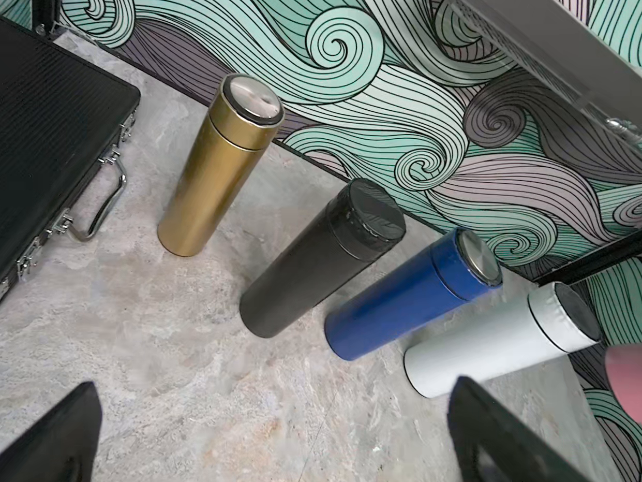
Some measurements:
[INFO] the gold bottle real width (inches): 2
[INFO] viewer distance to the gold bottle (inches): 11
